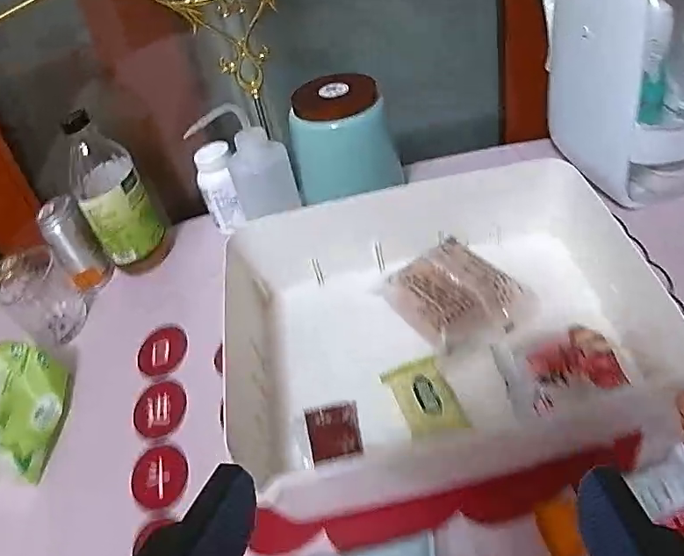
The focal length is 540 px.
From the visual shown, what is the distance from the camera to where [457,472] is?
328mm

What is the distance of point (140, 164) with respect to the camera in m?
0.619

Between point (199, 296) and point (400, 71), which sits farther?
point (400, 71)

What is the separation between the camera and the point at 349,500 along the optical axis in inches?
12.98

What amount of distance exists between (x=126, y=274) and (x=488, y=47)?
49.8 centimetres

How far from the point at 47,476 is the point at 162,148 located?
1.267 ft

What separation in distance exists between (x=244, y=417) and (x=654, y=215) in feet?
1.495

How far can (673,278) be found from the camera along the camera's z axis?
444 mm

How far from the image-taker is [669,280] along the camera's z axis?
17.36 inches

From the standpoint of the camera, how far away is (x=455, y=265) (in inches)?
17.52

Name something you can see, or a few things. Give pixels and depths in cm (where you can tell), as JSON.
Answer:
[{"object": "brown cracker pack", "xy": [457, 288], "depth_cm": 42.7}, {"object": "green packet", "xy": [424, 393], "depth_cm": 39.4}, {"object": "red-and-white pack", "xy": [576, 363], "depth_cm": 34.5}, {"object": "dark red packet", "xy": [334, 429], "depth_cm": 39.7}, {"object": "white tray", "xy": [414, 183]}]

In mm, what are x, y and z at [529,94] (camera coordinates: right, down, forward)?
(225, -232, 614)

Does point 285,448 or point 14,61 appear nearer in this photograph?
point 285,448

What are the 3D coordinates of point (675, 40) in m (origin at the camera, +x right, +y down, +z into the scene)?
(0.310, -0.241, 0.413)

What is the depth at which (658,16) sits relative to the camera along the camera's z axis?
396 mm

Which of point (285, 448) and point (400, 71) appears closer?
point (285, 448)

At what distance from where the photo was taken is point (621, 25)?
383 millimetres

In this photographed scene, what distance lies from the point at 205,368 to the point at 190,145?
285mm
